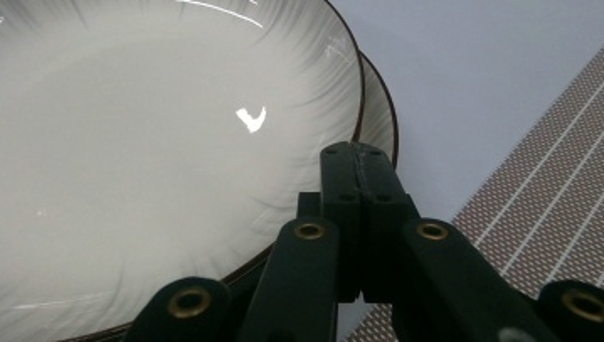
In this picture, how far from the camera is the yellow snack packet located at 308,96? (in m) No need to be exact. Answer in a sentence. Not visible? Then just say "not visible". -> not visible
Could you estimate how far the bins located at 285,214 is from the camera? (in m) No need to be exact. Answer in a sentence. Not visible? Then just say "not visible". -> not visible
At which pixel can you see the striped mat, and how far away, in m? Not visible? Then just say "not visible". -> 588,157, 0.15 metres
